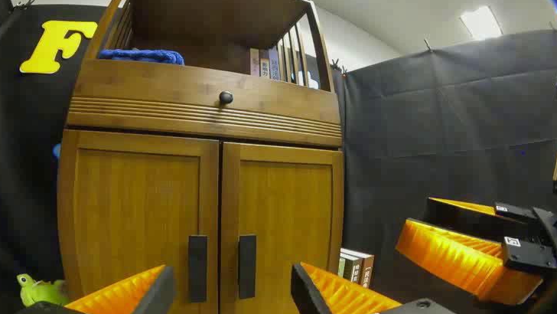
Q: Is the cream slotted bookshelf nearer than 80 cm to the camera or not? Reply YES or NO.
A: Not in the image
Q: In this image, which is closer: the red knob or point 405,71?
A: No red knob in this image
Q: Please tell me the depth of the small dark knob as seen from the camera. Give it in centimetres.
A: 43.3 cm
Q: From the camera, how far is the blue cloth? Give it in centimetres.
A: 42.0 cm
